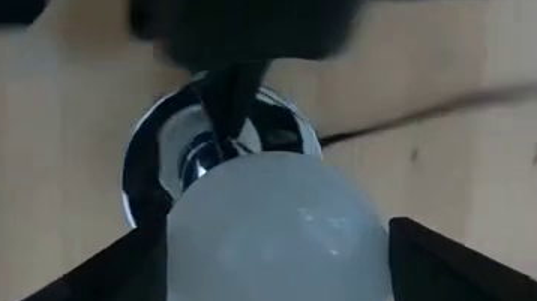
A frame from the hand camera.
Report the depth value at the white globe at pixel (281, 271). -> 10 cm
